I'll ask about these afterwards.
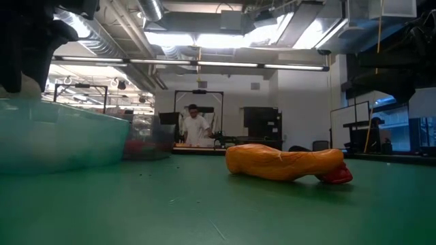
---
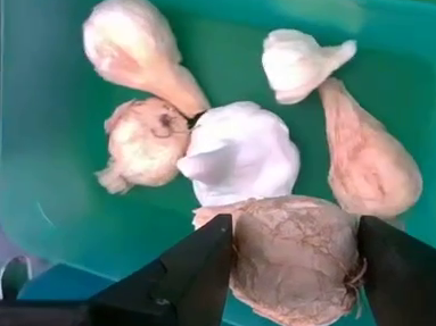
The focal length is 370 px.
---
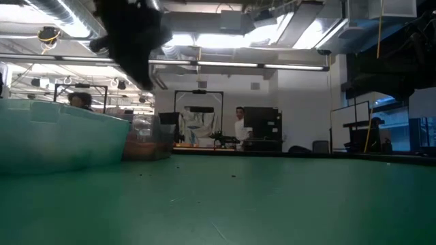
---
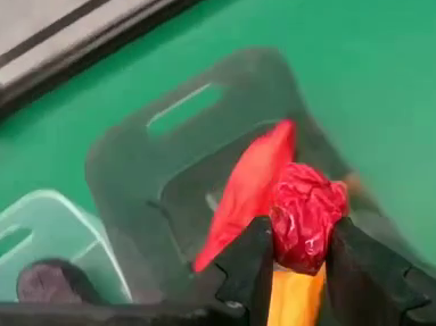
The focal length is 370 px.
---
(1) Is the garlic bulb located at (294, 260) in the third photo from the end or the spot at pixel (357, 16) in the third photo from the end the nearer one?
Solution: the garlic bulb located at (294, 260) in the third photo from the end
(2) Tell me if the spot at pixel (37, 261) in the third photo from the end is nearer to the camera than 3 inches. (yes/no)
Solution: no
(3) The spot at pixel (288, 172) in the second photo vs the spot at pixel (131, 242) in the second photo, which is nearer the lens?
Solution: the spot at pixel (288, 172) in the second photo
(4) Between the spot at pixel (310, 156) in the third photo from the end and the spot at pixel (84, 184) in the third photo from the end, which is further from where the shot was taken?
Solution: the spot at pixel (84, 184) in the third photo from the end
